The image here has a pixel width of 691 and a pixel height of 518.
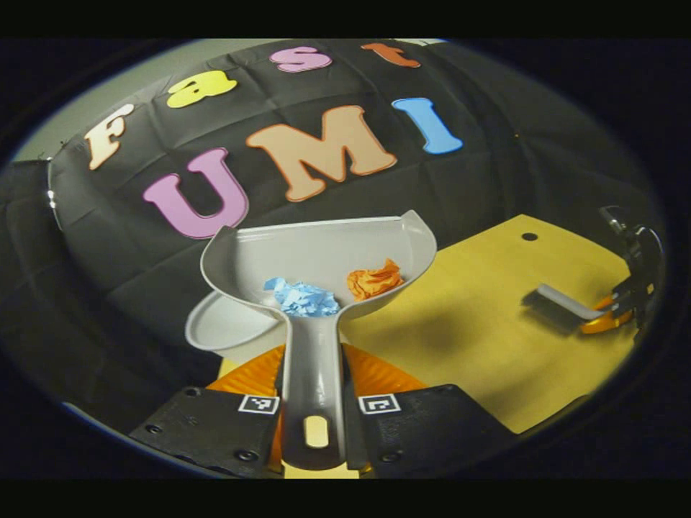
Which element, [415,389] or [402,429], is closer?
[402,429]

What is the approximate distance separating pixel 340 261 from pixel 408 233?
76 mm

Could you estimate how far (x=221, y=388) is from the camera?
70 millimetres

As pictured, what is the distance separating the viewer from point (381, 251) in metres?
0.205

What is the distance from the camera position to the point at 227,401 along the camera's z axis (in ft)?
0.187

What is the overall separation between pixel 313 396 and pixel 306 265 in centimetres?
12.5

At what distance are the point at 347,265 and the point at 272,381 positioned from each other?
12.9cm

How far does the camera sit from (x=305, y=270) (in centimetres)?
19.1

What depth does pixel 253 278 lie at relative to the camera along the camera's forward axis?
18.4 centimetres

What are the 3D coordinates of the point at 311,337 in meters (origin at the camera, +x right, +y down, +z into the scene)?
(-0.017, 0.046, 0.112)

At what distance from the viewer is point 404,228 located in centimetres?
22.3

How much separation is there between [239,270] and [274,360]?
114 millimetres

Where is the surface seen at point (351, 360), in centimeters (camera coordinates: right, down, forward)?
(0.4, 5.7, 10.5)

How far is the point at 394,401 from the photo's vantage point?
65mm

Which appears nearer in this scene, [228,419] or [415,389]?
[228,419]

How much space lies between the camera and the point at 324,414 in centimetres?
8.1

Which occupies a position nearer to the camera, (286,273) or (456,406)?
(456,406)

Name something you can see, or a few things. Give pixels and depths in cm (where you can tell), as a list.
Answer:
- grey dustpan (319, 259): 19.8 cm
- white garbage bin (226, 328)
- crumpled blue paper scrap (302, 297)
- crumpled orange paper scrap (373, 280)
- yellow wooden desktop (492, 338)
- small broom (568, 301)
